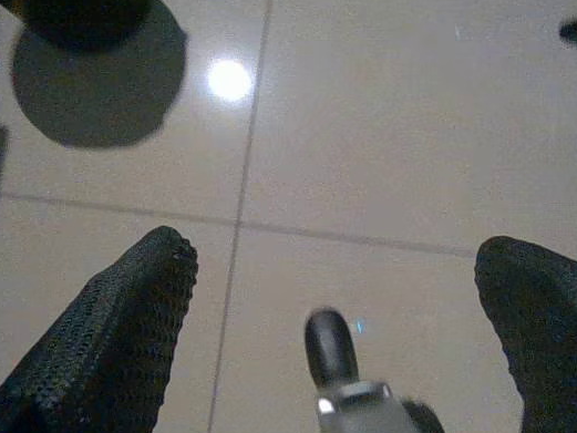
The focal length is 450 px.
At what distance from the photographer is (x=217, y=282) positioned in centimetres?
67.2

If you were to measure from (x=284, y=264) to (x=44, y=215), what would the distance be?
0.364 metres

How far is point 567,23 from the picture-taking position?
0.725 metres

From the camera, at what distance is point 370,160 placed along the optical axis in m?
0.689

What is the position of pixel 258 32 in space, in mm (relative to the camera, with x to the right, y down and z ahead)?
(-46, -291, 711)

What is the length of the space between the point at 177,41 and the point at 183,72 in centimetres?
5.0

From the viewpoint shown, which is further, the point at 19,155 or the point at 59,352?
the point at 19,155

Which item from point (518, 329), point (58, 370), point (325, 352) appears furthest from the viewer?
point (325, 352)

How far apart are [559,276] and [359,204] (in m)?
0.612

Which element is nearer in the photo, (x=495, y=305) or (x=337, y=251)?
(x=495, y=305)

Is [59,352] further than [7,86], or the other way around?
[7,86]

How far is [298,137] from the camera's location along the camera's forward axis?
27.29 inches

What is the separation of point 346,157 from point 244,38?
0.249 m

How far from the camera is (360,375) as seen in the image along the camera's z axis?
66.0 centimetres

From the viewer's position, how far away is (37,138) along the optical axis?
0.690 metres

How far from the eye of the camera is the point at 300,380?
0.661 meters

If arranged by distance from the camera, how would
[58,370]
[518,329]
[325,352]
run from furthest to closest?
[325,352] → [518,329] → [58,370]

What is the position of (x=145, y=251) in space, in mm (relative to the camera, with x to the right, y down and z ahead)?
(-28, 7, 88)

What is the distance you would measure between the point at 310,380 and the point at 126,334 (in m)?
0.633

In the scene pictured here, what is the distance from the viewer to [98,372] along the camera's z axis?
0.064m

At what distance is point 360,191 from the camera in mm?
684

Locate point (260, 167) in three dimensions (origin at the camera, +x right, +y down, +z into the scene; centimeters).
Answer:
(-4.1, -7.5, 68.9)

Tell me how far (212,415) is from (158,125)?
438 millimetres
